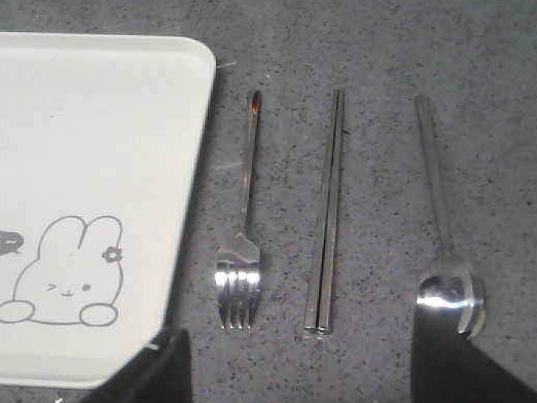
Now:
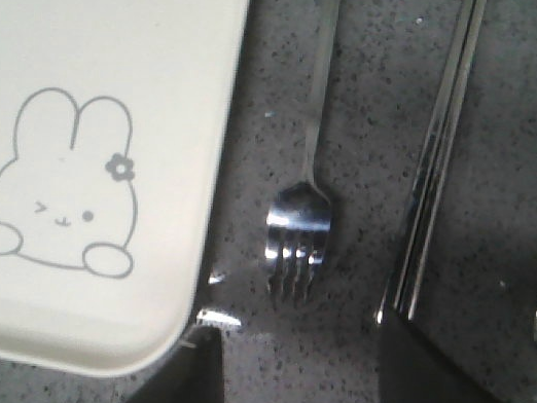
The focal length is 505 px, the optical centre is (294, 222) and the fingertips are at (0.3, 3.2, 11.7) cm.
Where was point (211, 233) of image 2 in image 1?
[176, 289]
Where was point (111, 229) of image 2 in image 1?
[102, 294]
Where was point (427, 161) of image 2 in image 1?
[322, 224]
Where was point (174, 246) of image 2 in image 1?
[148, 298]
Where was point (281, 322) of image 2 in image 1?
[232, 343]
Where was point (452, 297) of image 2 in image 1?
[358, 307]
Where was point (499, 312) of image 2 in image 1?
[394, 311]
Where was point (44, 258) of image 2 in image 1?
[50, 320]
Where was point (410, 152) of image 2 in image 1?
[311, 223]
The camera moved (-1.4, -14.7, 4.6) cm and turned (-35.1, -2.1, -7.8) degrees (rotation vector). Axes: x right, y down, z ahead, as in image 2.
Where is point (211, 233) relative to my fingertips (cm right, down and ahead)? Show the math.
Same point in image 1: (176, 289)
Lens distortion: small
Corrected for the turn = (176, 289) rotated by (35.1, 2.1, 7.8) degrees = (197, -58)
Shift in y = -58 − 233 = -291 px
Pixels from centre = -58 − 222 = -280 px
Depth = (focal length × move down − pixels from centre × move ahead) / shift = (505 × (-14.7) − (-280) × 4.6) / (-291) = (-7423.5 − (-1288)) / (-291) = -6135.5 / (-291) = 21.1 cm
Right of the camera = (x − centre x) × depth / focal length = (211 − 294) × 21.1 / 505 = -3.5 cm
Down from the camera = (y − centre y) × depth / focal length = (233 − 222) × 21.1 / 505 = 0.5 cm
From the fingertips = (right, down, depth) − fingertips = (-3.5, 0.5, 21.1) − (0.3, 3.2, 11.7) = (-3.8, -2.7, 9.4) cm
Would the fingertips close on that exact spot? no
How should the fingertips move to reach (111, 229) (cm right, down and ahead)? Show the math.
Same point in image 1: (102, 294)
Lens distortion: small
Corrected for the turn = (102, 294) rotated by (35.1, 2.1, 7.8) degrees = (115, -64)
Shift in y = -64 − 229 = -293 px
Pixels from centre = -64 − 222 = -286 px
Depth = (focal length × move down − pixels from centre × move ahead) / shift = (505 × (-14.7) − (-286) × 4.6) / (-293) = (-7423.5 − (-1315.6)) / (-293) = -6107.9 / (-293) = 20.8 cm
Right of the camera = (x − centre x) × depth / focal length = (111 − 294) × 20.8 / 505 = -7.5 cm
Down from the camera = (y − centre y) × depth / focal length = (229 − 222) × 20.8 / 505 = 0.3 cm
From the fingertips = (right, down, depth) − fingertips = (-7.5, 0.3, 20.8) − (0.3, 3.2, 11.7) = (-7.8, -2.9, 9.1) cm
Would the fingertips close on that exact spot? no
